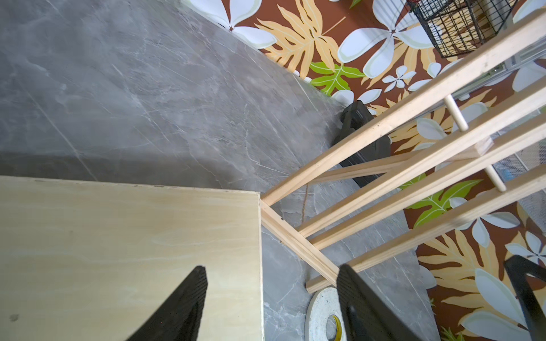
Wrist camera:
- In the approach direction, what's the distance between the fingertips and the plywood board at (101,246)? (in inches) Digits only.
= 1.6
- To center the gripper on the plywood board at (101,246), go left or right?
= left
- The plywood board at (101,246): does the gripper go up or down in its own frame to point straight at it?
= down
